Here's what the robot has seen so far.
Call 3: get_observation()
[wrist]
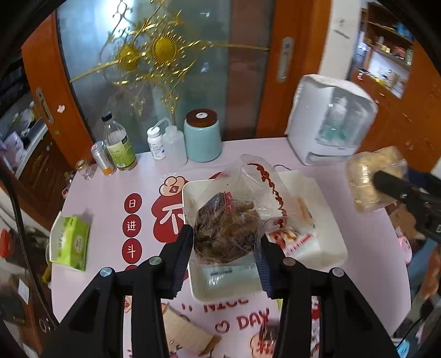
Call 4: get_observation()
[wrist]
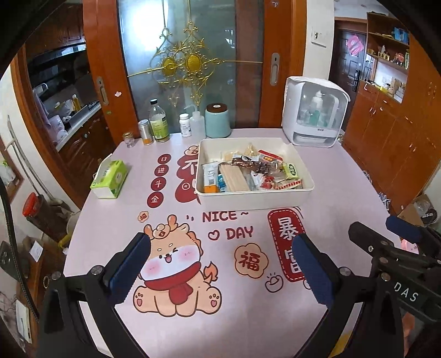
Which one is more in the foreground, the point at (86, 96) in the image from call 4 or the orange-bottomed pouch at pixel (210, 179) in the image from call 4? the orange-bottomed pouch at pixel (210, 179) in the image from call 4
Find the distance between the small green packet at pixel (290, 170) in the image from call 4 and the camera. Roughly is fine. 19 in
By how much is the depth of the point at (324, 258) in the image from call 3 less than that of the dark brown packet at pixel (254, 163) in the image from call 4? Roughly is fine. 7 in
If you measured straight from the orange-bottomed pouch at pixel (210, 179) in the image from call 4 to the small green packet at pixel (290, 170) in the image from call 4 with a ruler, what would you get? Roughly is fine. 10 in
